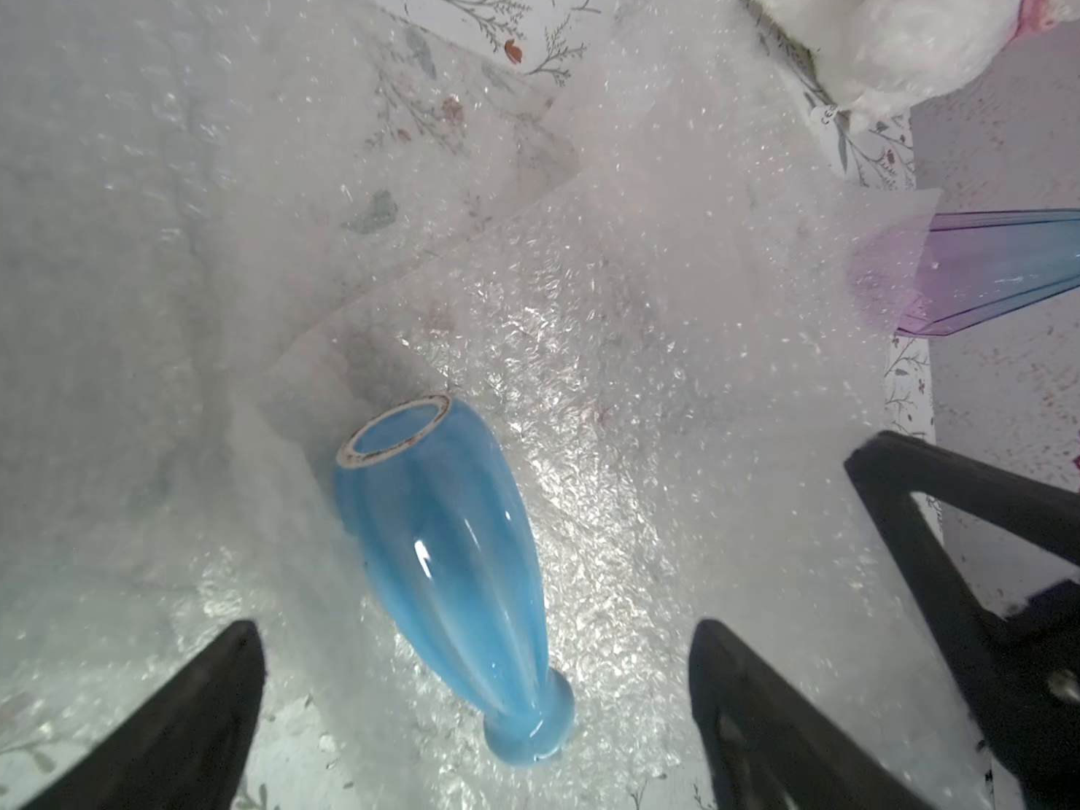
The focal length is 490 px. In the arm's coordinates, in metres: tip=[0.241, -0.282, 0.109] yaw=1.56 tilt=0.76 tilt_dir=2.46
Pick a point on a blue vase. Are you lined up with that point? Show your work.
Blue vase: at (484, 647)
Where the gripper would land, going straight down: (340, 537)
Offset right in the picture ≈ 0.032 m
Offset up in the picture ≈ -0.026 m
Picture right, in the arm's axes = (cos(yaw), sin(yaw)) = (cos(1.56), sin(1.56)) = (0.011, 1.000)
Picture up, in the arm's axes = (-sin(yaw), cos(yaw)) = (-1.000, 0.011)
Move = offset right * picture right + offset up * picture up = 0.032 * (0.011, 1.000) + (-0.026) * (-1.000, 0.011) = (0.026, 0.032) m
Target = tip + move = (0.241, -0.282) + (0.026, 0.032) = (0.267, -0.250) m
Length of the move = sqrt(0.026^2 + 0.032^2) = 0.041 m
Lined up (within 0.02 m)? 0.041 >= 0.02, so no
